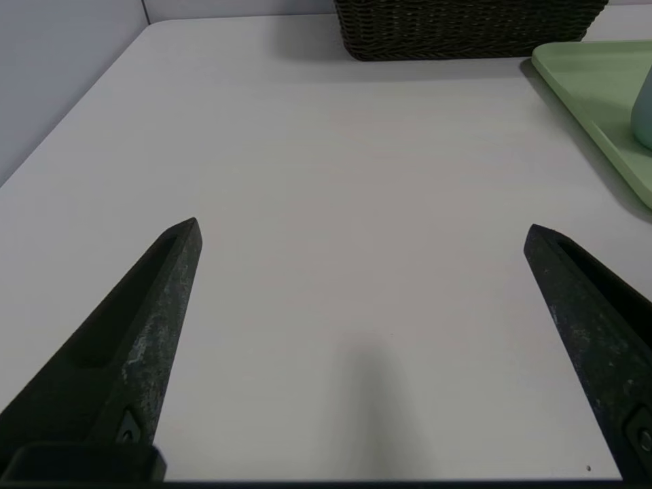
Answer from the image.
| greater camera distance (the spot at pixel [460, 458], the spot at pixel [30, 42]) | The spot at pixel [30, 42] |
| viewer distance to the spot at pixel [208, 276] | 9.4 in |
| the spot at pixel [44, 252] depth value | 10.2 in |
